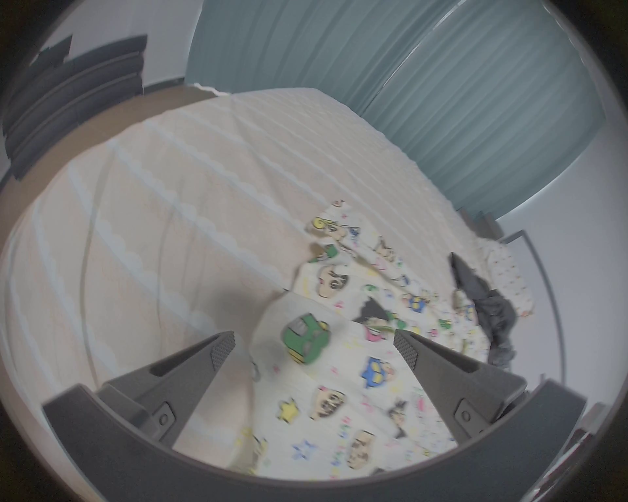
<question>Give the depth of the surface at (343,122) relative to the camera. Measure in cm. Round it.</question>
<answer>58 cm</answer>
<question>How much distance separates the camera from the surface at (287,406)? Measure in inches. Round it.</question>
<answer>4 in</answer>
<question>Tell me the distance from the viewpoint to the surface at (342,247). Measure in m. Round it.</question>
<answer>0.20 m</answer>
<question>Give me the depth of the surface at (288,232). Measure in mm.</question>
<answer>206 mm</answer>
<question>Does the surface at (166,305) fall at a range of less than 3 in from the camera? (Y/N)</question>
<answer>N</answer>
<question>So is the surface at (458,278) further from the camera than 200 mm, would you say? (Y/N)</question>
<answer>Y</answer>
